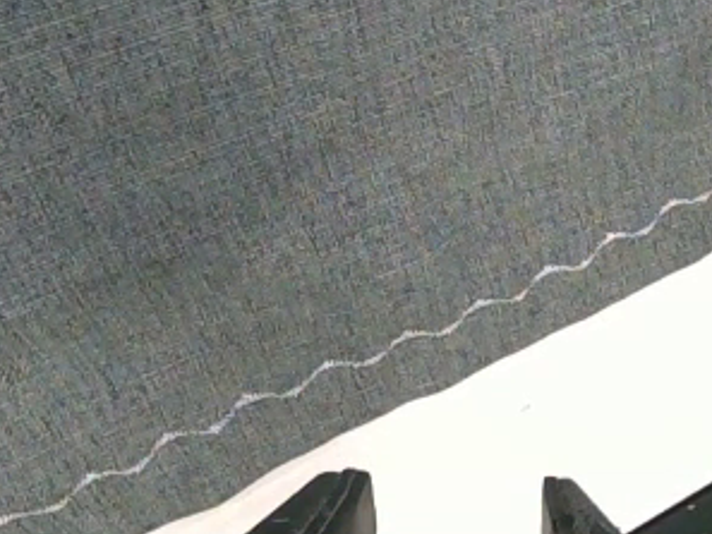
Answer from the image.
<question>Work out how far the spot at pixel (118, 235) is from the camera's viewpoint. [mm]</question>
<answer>From where the picture was taken, the spot at pixel (118, 235) is about 223 millimeters away.</answer>
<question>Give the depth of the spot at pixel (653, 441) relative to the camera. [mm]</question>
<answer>The distance between the lens and the spot at pixel (653, 441) is 306 millimeters.</answer>
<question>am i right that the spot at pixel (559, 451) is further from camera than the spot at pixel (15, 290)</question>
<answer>Yes.</answer>
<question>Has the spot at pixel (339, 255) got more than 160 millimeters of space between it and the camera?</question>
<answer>Yes.</answer>
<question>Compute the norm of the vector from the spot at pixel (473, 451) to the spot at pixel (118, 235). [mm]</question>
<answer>A string stretched from the spot at pixel (473, 451) to the spot at pixel (118, 235) would measure 122 millimeters.</answer>
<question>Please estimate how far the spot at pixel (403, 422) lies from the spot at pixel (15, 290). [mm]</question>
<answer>The spot at pixel (403, 422) and the spot at pixel (15, 290) are 108 millimeters apart.</answer>
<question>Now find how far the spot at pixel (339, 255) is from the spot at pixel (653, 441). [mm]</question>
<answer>From the spot at pixel (653, 441) to the spot at pixel (339, 255) it is 137 millimeters.</answer>
